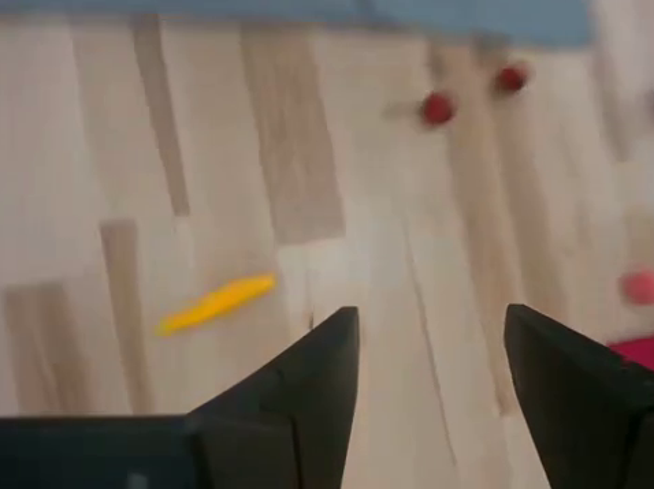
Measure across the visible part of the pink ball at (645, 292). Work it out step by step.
Physical size ~ 3.0 cm
Opposite edges: (645, 271), (645, 305)
Apparent size = 305 - 271 = 34 px
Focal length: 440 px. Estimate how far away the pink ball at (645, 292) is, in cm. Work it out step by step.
Distance = focal length * physical size / apparent size = 440 * 3.0 / 34 = 38.8 cm
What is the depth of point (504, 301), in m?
0.33
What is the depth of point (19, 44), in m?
0.22
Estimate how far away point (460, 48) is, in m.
0.34
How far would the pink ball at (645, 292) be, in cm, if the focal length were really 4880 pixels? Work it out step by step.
Distance = focal length * physical size / apparent size = 4880 * 3.0 / 34 = 430.6 cm
